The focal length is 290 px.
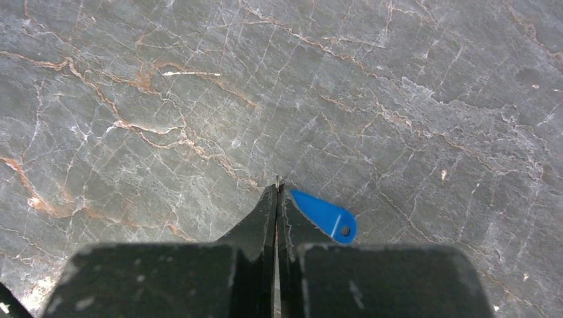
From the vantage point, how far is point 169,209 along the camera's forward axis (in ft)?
0.531

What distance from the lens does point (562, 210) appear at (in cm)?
16.1

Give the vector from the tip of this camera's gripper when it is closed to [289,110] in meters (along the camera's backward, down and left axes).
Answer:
(-0.015, -0.045, -0.007)

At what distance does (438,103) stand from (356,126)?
50 millimetres

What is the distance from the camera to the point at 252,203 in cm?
16.2

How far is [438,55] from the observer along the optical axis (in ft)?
0.543

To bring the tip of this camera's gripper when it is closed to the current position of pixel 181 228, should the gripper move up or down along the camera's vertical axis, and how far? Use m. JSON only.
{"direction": "down", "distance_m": 0.022}

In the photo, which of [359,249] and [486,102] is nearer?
[359,249]

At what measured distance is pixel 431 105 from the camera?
0.164 m

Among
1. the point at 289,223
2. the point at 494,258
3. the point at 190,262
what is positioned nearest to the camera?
the point at 190,262

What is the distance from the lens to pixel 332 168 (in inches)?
6.40

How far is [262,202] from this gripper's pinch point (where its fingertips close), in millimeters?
32

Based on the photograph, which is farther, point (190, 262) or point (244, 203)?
point (244, 203)

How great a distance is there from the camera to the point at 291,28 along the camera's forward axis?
6.55 inches

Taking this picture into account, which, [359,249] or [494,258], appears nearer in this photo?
[359,249]

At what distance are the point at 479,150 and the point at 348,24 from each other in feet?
0.345

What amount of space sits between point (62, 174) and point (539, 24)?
0.289m

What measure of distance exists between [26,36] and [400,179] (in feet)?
0.760

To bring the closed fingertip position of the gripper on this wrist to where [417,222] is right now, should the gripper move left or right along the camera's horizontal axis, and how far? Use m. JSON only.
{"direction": "right", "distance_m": 0.079}

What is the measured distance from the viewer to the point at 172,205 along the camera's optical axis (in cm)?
16.2

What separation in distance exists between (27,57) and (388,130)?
0.213m

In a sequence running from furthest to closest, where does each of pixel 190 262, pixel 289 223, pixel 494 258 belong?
pixel 494 258
pixel 289 223
pixel 190 262

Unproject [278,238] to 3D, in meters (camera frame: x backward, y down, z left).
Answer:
(-0.086, 0.024, 0.000)

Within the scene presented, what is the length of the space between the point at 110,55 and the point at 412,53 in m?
0.176

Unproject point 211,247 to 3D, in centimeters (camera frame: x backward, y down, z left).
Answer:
(-3.3, 1.0, 0.8)

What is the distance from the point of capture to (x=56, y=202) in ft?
0.532

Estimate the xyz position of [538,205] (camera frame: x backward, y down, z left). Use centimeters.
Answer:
(-16.2, 2.6, -14.7)
